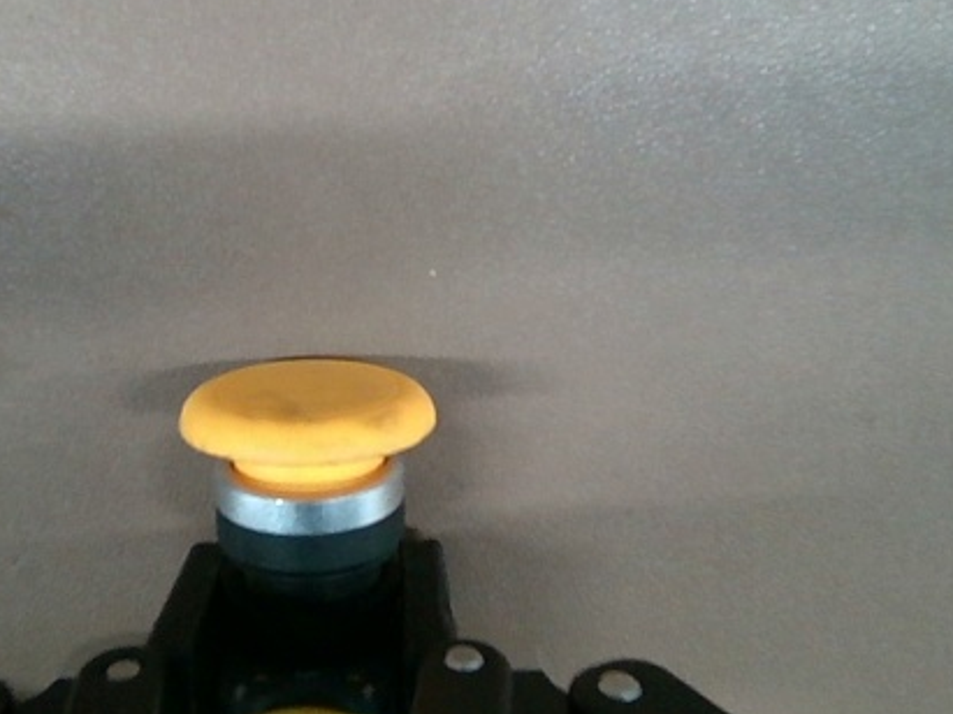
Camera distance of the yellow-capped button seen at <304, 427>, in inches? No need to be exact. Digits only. 5
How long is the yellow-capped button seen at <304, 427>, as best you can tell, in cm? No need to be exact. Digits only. 4
